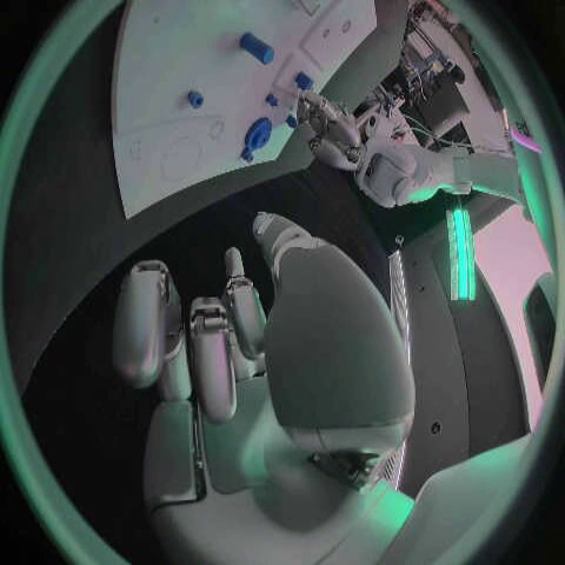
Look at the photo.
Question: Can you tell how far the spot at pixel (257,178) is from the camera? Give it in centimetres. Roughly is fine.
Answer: 44 cm

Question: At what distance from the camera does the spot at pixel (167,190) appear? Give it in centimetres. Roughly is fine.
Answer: 19 cm

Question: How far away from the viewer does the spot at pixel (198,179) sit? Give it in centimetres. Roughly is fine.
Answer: 23 cm

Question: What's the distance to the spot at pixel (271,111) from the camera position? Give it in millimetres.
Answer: 226 mm

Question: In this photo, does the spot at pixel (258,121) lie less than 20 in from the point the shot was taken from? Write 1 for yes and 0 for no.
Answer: 1

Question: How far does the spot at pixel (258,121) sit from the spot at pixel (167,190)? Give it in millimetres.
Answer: 175 mm

